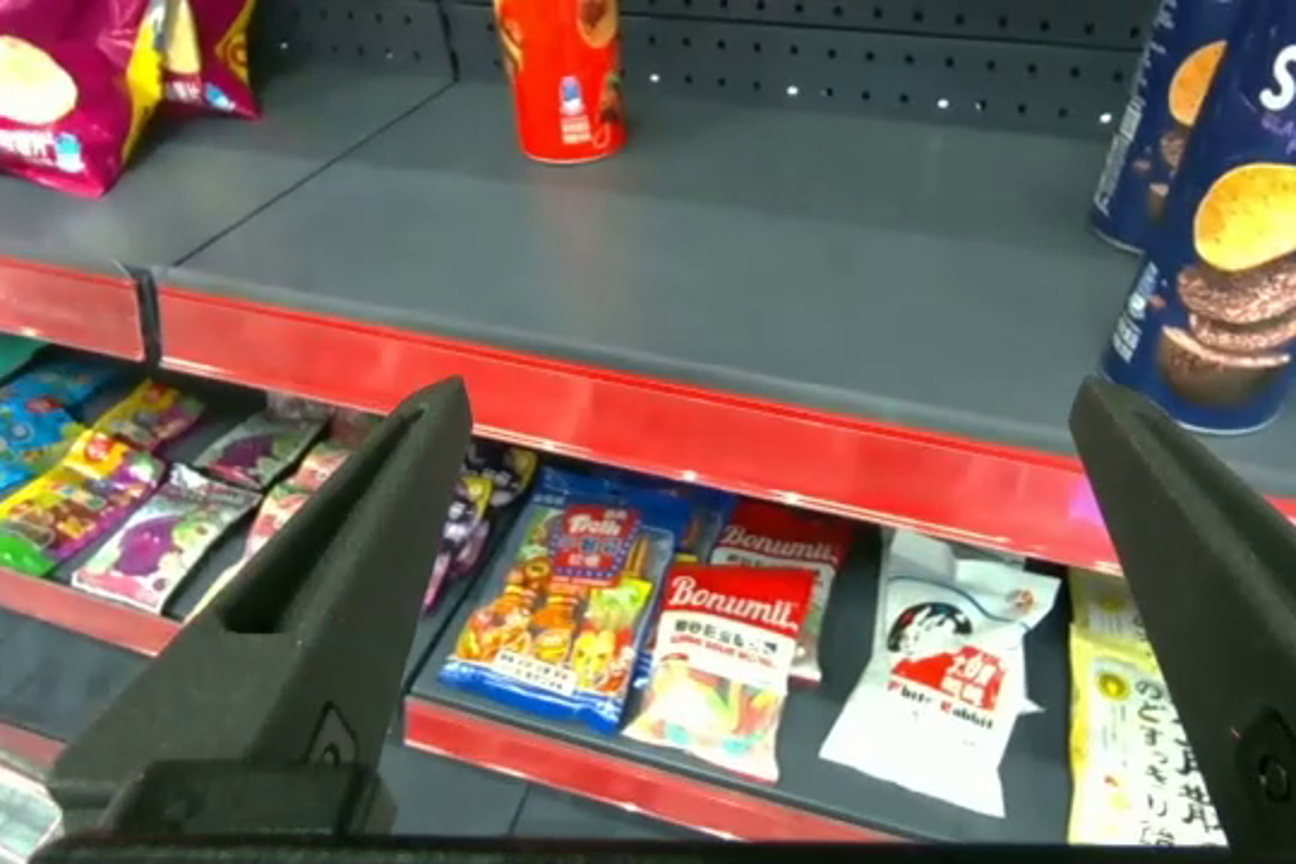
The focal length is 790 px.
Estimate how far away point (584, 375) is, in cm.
32.6
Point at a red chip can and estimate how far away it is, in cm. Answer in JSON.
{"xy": [546, 61], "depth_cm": 42.8}
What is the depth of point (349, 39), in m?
0.601
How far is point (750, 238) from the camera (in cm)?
40.5
